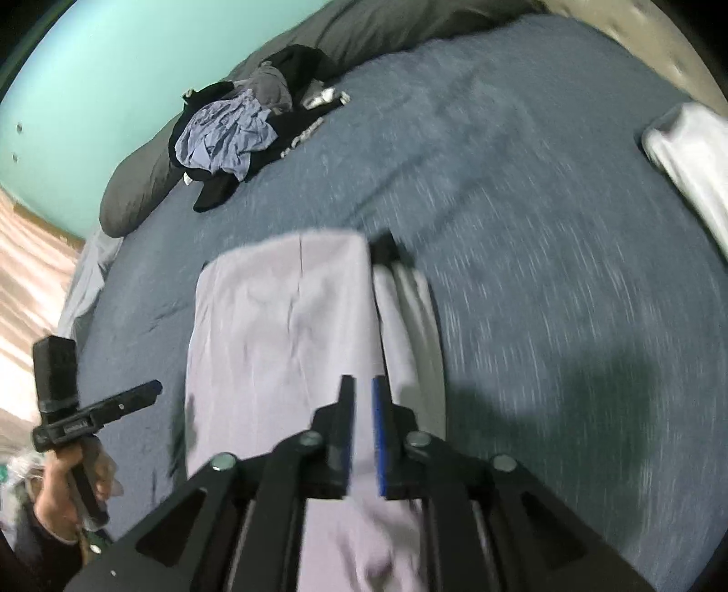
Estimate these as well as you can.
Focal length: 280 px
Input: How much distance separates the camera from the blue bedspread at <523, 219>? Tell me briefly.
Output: About 19.6 cm.
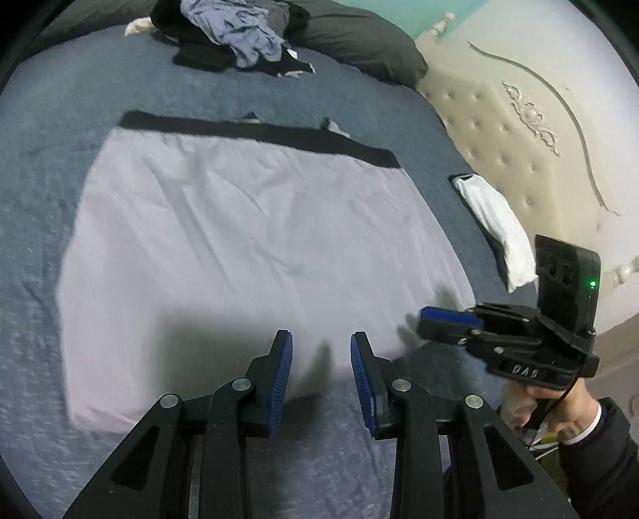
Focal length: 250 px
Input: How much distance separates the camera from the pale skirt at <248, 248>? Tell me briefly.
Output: About 20.6 cm.
